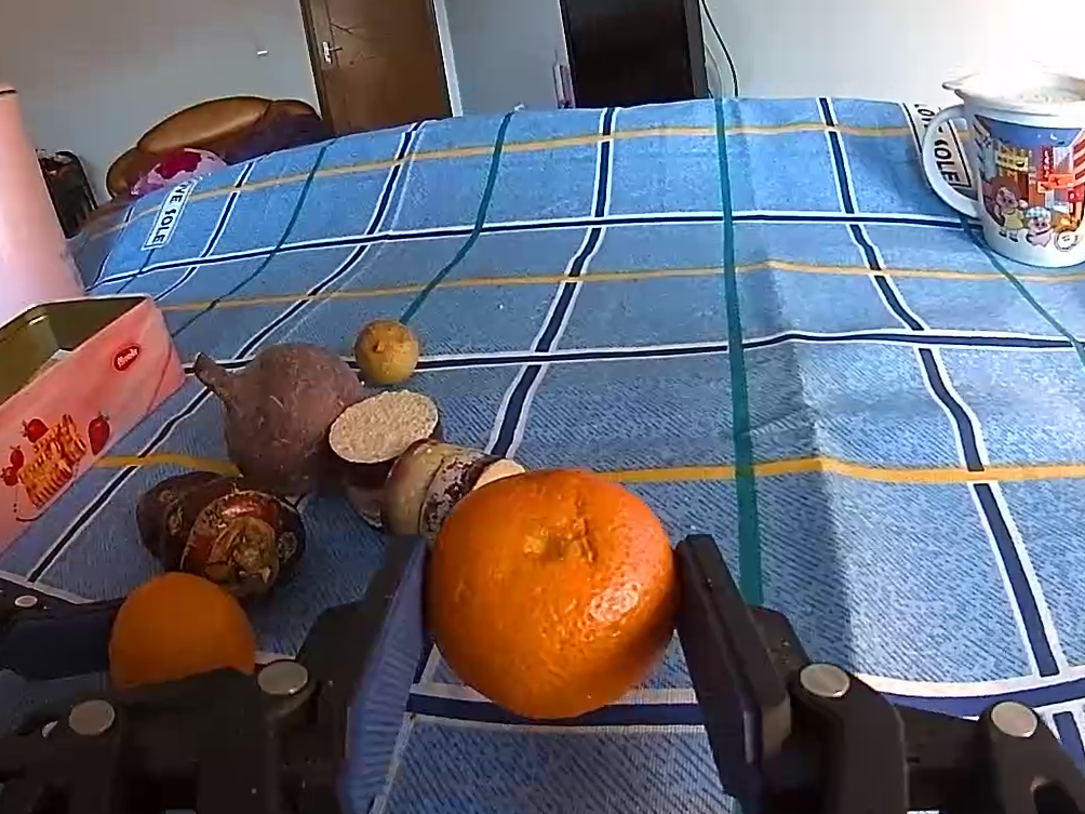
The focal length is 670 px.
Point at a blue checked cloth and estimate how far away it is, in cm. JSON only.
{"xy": [919, 391], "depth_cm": 20.7}
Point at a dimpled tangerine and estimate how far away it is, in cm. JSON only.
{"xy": [551, 590], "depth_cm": 10.0}
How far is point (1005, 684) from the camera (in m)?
0.112
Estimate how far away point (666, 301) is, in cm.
29.8
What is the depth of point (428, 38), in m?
4.042
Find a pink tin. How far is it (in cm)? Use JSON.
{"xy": [0, 435], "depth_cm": 19.8}
